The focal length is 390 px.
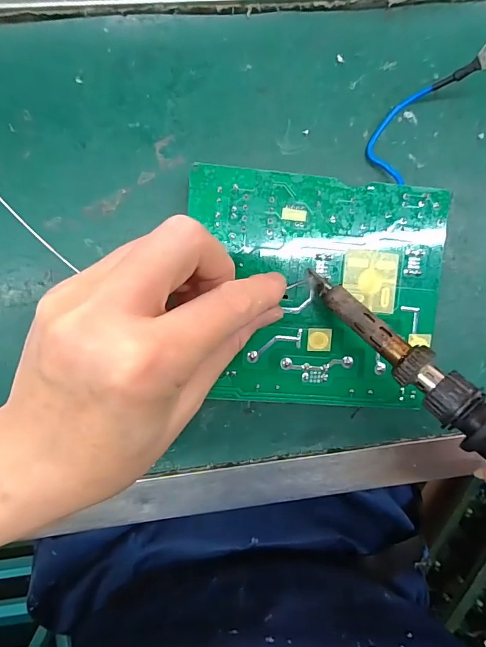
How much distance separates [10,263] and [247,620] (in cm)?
23.4

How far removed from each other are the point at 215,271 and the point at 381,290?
0.097m

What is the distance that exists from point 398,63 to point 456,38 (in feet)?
0.112

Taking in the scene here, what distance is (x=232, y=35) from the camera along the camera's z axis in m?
0.204

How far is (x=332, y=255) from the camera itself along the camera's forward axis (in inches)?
7.69

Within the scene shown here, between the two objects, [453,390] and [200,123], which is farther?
[200,123]

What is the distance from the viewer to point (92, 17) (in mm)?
196

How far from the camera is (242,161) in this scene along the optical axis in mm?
211

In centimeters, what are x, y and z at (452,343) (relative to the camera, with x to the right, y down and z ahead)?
(12.1, 1.1, 22.6)

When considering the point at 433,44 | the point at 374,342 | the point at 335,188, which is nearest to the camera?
the point at 374,342

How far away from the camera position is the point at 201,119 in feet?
0.683

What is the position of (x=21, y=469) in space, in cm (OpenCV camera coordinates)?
(-7.9, 5.2, 13.9)

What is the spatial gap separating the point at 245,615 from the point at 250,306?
194 millimetres

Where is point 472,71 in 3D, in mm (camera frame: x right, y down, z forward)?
(112, -123, 192)

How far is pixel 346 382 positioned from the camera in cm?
20.3

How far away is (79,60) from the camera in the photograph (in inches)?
7.82

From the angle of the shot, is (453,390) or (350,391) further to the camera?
(350,391)

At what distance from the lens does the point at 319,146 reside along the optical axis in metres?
0.213

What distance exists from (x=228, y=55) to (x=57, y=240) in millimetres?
131

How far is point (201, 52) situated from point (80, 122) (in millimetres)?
72

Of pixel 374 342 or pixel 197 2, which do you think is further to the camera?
pixel 197 2

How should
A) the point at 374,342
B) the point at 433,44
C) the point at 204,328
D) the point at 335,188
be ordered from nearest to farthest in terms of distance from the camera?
the point at 204,328, the point at 374,342, the point at 335,188, the point at 433,44

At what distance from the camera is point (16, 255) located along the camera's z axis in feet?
0.667
